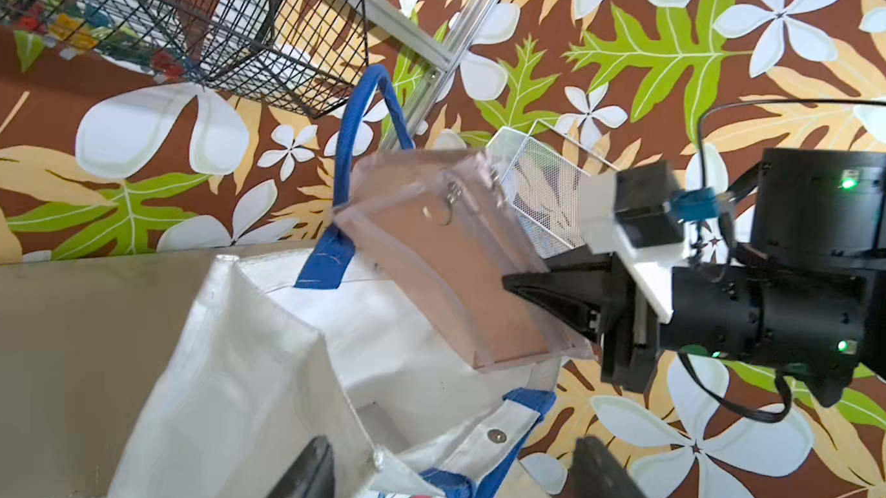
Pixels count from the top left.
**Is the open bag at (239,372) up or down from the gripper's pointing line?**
down

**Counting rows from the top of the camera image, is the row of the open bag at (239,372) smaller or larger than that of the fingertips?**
smaller

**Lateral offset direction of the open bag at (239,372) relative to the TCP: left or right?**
left

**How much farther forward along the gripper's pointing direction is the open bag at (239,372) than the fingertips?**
about 4.8 in

